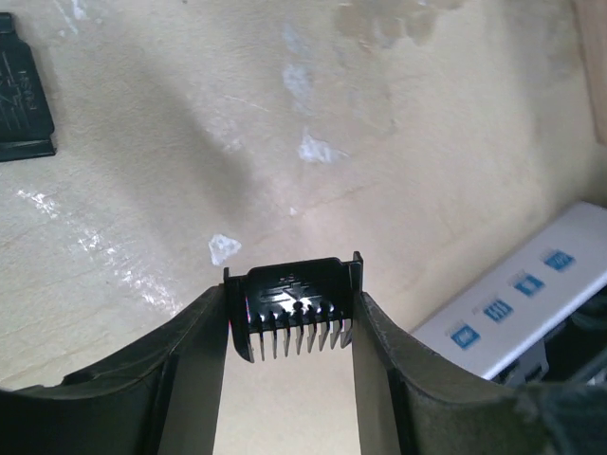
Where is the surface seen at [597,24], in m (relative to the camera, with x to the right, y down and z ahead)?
(0.178, -0.123, 0.241)

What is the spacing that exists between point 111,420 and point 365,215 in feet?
0.649

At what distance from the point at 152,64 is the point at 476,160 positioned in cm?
19.6

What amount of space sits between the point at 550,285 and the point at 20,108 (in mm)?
313

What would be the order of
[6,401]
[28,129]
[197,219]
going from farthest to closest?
[197,219] > [28,129] > [6,401]

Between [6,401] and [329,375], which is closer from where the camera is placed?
[6,401]

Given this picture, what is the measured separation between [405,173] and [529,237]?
0.474 feet

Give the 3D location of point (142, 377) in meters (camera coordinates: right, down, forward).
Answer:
(-0.028, 0.026, 0.071)

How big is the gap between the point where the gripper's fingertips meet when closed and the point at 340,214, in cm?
9.4

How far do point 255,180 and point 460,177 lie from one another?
0.136 meters

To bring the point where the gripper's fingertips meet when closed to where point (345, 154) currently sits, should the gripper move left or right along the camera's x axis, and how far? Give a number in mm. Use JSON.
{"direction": "right", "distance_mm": 27}

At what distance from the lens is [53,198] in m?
0.172

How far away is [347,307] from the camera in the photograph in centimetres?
14.7

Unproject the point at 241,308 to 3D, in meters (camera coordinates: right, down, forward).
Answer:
(-0.021, 0.028, 0.139)

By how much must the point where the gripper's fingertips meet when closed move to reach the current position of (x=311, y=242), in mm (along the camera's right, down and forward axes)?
(9, -17, 84)

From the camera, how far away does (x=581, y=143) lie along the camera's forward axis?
0.292 m

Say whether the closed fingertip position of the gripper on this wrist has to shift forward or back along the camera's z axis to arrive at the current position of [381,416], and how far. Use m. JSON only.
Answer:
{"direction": "back", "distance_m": 0.065}

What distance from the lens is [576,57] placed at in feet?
0.838

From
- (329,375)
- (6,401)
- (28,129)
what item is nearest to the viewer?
(6,401)

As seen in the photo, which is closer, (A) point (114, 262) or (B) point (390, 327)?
(B) point (390, 327)

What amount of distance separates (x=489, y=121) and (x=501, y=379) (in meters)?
0.175

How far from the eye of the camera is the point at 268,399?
270mm

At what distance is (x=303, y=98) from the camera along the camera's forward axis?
0.197 metres

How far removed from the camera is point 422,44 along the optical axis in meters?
0.210

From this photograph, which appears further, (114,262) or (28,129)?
(114,262)

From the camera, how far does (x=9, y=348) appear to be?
0.189 meters

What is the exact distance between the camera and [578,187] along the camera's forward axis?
0.311 metres
